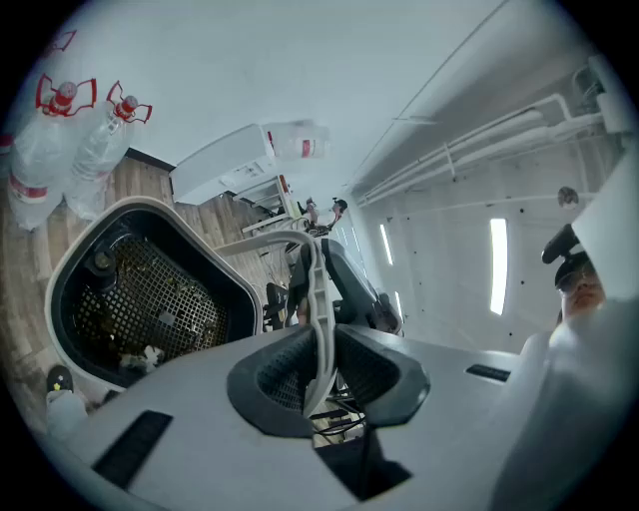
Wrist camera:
Query: Which one is farther, camera-wise: the surface at (213, 142) or the surface at (398, 130)?
1) the surface at (213, 142) 2) the surface at (398, 130)
Result: 2
Query: Which is more close to camera, the surface at (394, 223) or the surface at (401, 162)?
1) the surface at (401, 162) 2) the surface at (394, 223)
Result: 1
Query: Find the distance between the surface at (364, 225) and the camera.
1) 4.33 m 2) 1.88 m 3) 2.86 m
Result: 1
Query: The surface at (210, 205) or the surface at (272, 343), farther from camera?
1) the surface at (210, 205) 2) the surface at (272, 343)
Result: 1
Query: distance from the surface at (398, 130) to the surface at (210, 205)?
1) 5.41 m 2) 1.43 m 3) 2.23 m 4) 3.48 m
Result: 3
Query: How far does the surface at (364, 225) sit from the surface at (272, 343)?
1) 4.56 m 2) 6.77 m
Result: 1
Query: need distance the surface at (401, 162) to the surface at (394, 223)
1) 2.74 m 2) 4.59 m 3) 0.98 m 4) 1.64 m
Result: 4
